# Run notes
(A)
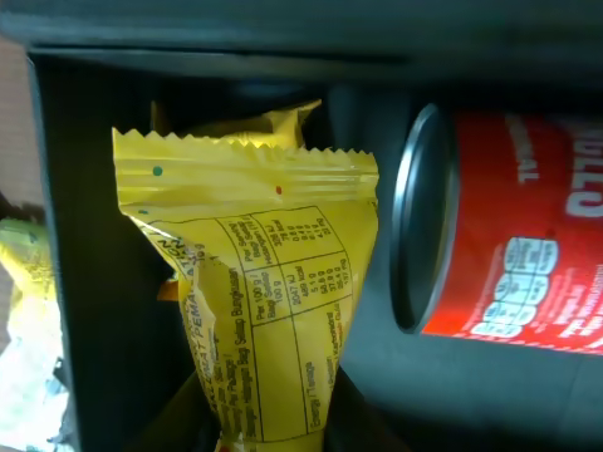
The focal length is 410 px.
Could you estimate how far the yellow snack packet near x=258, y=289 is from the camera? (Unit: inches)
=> 2.7
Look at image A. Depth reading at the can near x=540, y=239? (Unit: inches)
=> 3.6
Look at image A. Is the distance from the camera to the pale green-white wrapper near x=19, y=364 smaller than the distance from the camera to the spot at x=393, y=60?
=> nope
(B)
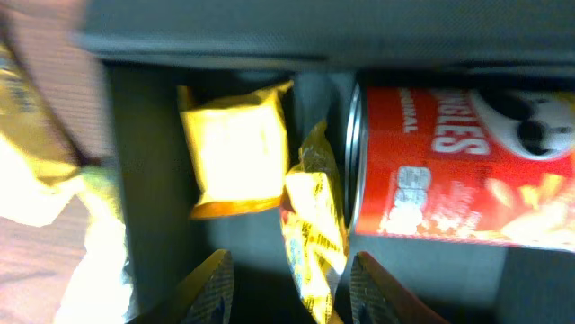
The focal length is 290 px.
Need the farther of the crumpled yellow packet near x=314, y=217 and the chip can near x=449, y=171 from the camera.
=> crumpled yellow packet
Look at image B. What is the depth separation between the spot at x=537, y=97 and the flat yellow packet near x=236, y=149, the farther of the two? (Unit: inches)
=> 1.6
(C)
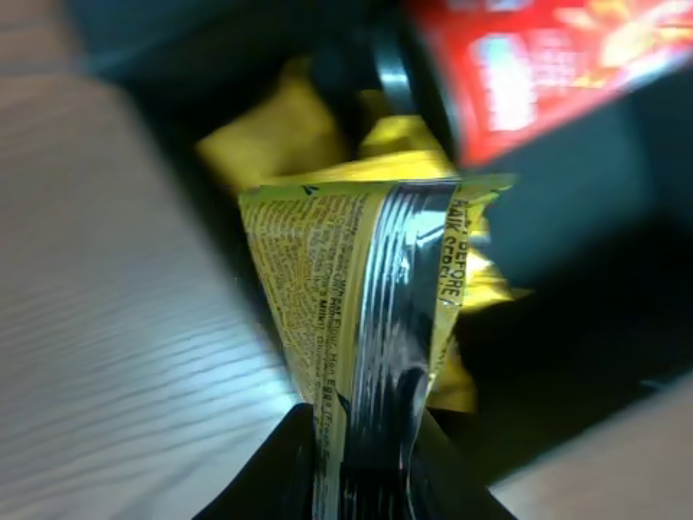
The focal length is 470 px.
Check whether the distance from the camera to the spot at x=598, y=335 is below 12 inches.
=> yep
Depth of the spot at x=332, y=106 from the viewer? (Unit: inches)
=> 8.1
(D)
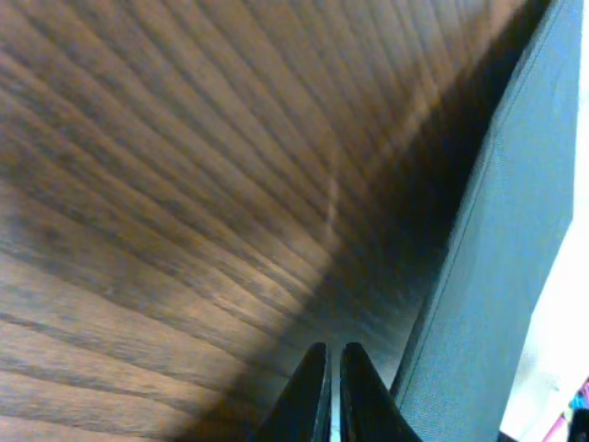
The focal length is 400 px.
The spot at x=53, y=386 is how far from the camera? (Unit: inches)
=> 3.8
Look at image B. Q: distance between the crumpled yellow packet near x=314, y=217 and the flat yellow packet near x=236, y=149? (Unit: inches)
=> 2.0
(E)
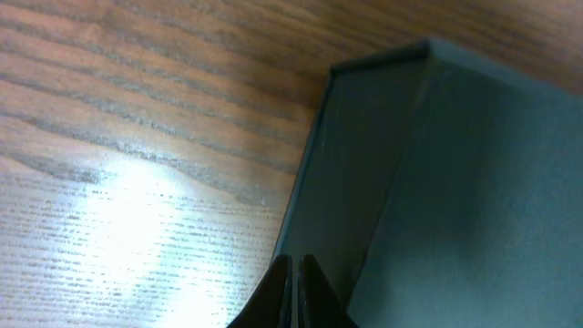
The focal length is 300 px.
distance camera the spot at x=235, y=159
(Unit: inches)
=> 5.8
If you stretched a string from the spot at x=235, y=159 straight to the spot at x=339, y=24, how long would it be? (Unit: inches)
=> 3.3
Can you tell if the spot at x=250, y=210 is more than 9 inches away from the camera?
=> nope
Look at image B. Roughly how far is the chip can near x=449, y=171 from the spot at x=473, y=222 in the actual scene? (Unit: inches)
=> 0.9
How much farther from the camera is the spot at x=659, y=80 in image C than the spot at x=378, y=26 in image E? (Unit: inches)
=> 2.0
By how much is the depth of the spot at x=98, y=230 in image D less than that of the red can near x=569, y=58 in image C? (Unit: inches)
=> 2.5
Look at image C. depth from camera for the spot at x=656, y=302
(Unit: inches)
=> 8.0
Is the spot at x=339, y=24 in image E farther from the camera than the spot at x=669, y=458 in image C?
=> nope
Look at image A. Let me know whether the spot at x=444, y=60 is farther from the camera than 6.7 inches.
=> nope
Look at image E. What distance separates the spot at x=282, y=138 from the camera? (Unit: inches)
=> 5.9
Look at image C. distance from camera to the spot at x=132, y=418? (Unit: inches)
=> 9.0
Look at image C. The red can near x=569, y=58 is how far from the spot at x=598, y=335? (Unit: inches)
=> 4.6
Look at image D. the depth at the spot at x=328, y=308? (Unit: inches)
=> 5.8
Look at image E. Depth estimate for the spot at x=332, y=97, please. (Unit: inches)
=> 5.8
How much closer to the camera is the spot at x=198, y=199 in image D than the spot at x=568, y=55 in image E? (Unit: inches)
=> 3.1
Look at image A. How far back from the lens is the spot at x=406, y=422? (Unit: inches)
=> 7.5
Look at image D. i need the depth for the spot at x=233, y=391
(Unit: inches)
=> 5.4
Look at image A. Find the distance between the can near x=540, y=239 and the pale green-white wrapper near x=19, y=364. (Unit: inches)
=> 8.0
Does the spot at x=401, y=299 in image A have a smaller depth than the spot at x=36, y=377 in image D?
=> nope
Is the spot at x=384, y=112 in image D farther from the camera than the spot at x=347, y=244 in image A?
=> yep
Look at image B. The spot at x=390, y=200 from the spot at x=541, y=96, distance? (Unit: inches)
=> 2.7
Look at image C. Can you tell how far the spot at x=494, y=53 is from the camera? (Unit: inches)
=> 5.7
